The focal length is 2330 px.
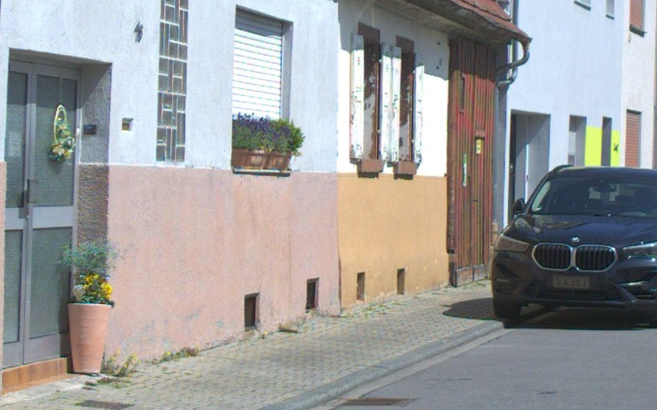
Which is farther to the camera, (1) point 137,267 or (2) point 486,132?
(2) point 486,132

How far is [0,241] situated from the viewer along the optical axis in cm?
1300

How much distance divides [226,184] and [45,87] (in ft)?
11.8

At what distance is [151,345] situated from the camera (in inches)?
635

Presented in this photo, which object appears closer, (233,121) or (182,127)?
(182,127)

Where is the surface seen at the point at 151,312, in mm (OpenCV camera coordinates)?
(-1225, 743, 16113)

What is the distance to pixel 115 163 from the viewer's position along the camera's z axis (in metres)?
15.6

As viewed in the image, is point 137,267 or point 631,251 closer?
point 137,267

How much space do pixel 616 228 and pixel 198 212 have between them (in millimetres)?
7195

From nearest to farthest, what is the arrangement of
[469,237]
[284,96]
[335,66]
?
[284,96] < [335,66] < [469,237]

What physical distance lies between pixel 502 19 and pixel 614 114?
11267 millimetres

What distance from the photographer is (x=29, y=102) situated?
564 inches

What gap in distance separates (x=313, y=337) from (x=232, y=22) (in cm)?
313

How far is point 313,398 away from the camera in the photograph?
51.0 feet

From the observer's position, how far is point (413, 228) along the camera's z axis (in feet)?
83.0

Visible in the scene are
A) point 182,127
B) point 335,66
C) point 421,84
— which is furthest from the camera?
point 421,84

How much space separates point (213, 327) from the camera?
58.1 ft

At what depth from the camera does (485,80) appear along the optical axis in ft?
96.1

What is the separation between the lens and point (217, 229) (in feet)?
58.1

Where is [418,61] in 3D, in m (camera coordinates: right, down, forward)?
(0.97, -1.54, 25.24)

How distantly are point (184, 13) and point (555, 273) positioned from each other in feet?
24.5

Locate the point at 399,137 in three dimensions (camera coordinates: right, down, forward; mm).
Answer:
(742, -701, 24423)

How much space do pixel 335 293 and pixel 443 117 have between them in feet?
18.0
